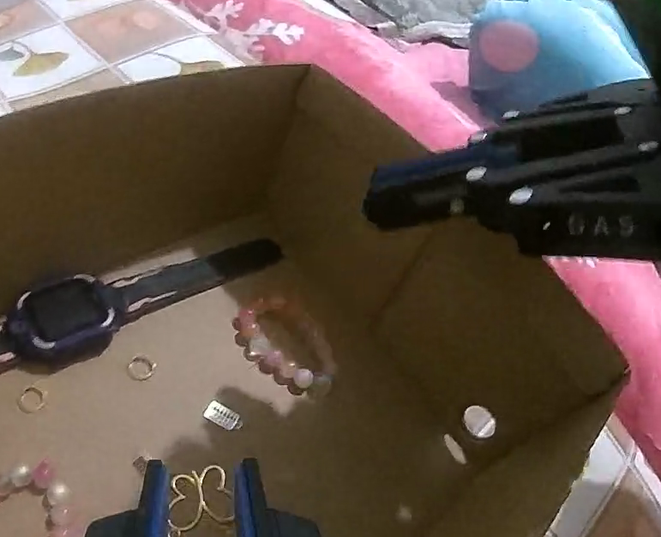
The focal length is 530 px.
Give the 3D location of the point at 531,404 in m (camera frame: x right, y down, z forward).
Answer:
(0.103, 0.062, 0.243)

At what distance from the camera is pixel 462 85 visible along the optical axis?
603 millimetres

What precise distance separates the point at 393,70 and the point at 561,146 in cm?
34.8

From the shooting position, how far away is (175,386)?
0.236 m

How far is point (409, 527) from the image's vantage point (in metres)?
0.237

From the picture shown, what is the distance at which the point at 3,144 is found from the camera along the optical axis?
0.168 meters

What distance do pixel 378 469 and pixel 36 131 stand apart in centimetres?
22.1

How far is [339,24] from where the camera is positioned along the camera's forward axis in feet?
1.781

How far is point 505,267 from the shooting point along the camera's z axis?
0.234m

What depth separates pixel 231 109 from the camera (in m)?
0.250

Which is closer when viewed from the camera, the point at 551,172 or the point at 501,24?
the point at 551,172

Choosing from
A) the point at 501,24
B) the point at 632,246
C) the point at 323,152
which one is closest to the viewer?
the point at 632,246

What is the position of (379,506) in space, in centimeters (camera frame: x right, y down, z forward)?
(2.8, 11.3, 23.7)

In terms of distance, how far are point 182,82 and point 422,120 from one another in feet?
0.975

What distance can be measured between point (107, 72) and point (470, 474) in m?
0.401

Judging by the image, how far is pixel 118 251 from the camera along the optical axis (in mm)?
261

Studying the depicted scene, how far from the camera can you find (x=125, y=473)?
199mm

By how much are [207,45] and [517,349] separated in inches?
14.49

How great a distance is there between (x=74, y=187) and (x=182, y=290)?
0.277 ft

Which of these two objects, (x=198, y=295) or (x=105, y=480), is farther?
(x=198, y=295)

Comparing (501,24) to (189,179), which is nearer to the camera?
(189,179)

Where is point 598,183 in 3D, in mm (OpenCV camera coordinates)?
(81, -27, 141)

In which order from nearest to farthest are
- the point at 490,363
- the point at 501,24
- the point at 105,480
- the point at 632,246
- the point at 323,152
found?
1. the point at 632,246
2. the point at 105,480
3. the point at 490,363
4. the point at 323,152
5. the point at 501,24
